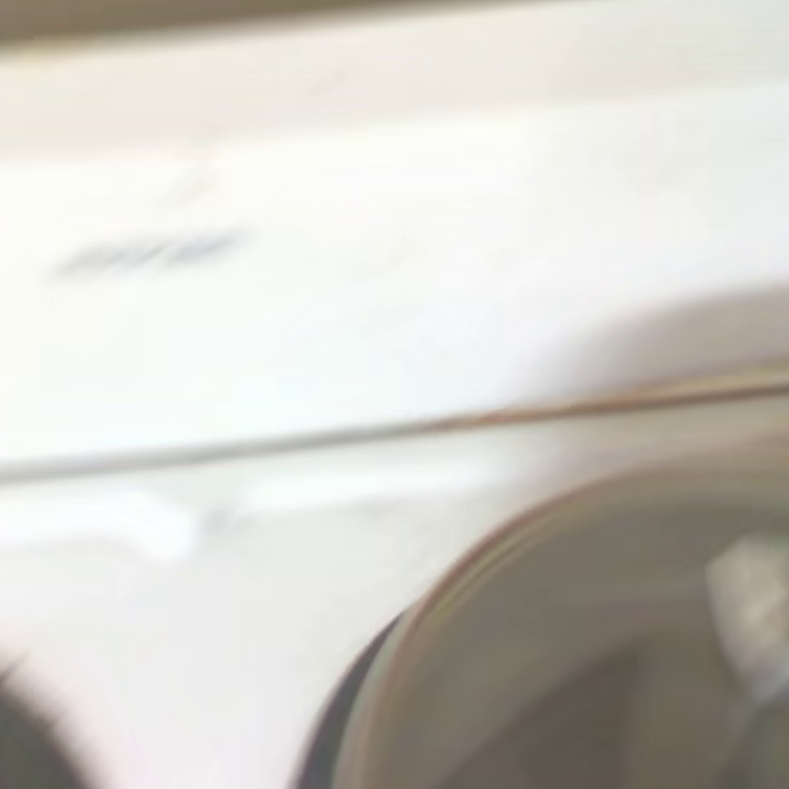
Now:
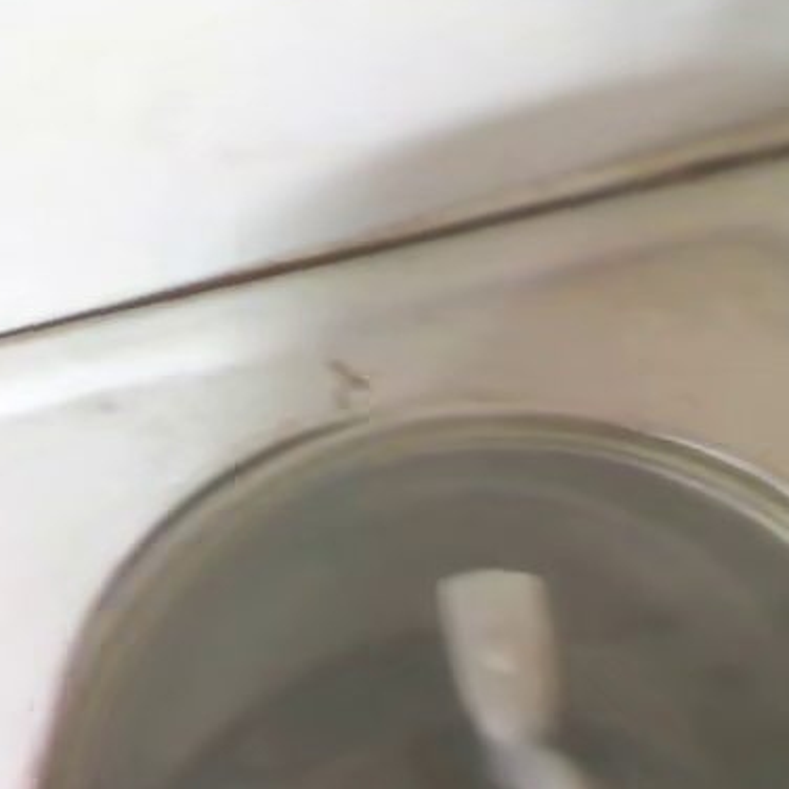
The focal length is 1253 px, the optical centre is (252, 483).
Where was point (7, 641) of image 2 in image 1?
[280, 689]
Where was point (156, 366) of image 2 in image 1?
[424, 481]
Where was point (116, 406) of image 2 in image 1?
[388, 510]
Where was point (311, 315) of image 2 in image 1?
[557, 452]
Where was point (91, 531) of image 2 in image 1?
[358, 607]
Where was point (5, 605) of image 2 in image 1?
[281, 660]
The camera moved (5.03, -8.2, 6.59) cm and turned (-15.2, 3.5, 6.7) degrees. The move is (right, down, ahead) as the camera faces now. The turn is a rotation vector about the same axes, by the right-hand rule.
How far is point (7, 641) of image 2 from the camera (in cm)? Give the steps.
Match in image 1: (280, 689)
Lens distortion: small
Corrected for the turn = (280, 689) rotated by (15.2, -3.5, -6.7) degrees = (207, 355)
Shift in y = 355 - 641 = -286 px
Pixels from centre = 355 - 483 = -128 px
Depth = (focal length · move down - pixels from centre · move ahead) / shift = (1253 · (-8.2) - (-128) · 6.59) / (-286) = (-10274.6 - (-843.52)) / (-286) = -9431.08 / (-286) = 33.0 cm
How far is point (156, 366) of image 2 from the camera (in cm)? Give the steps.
Match in image 1: (424, 481)
Lens distortion: small
Corrected for the turn = (424, 481) rotated by (15.2, -3.5, -6.7) degrees = (330, 126)
Shift in y = 126 - 366 = -240 px
Pixels from centre = 126 - 483 = -357 px
Depth = (focal length · move down - pixels from centre · move ahead) / shift = (1253 · (-8.2) - (-357) · 6.59) / (-240) = (-10274.6 - (-2352.63)) / (-240) = -7921.97 / (-240) = 33.0 cm
